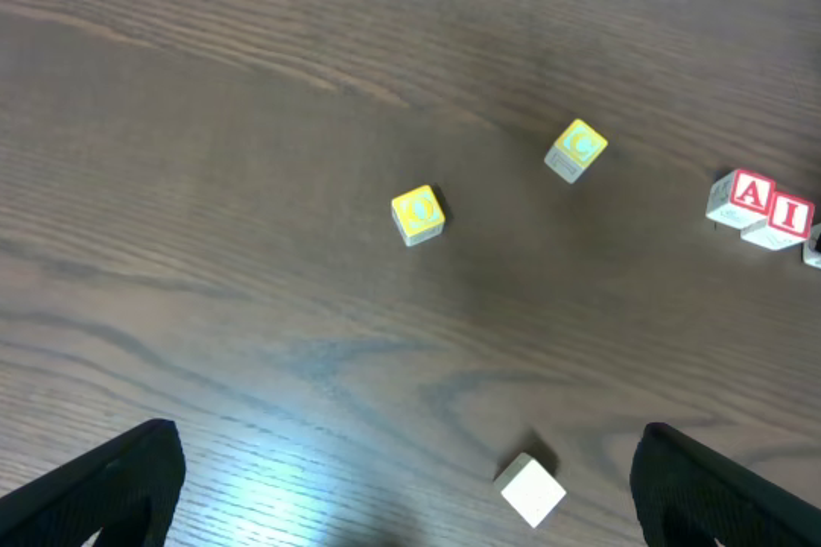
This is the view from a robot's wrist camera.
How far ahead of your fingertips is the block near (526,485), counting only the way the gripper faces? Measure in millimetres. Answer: About 150 mm
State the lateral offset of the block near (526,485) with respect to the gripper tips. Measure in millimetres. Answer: Right by 78 mm
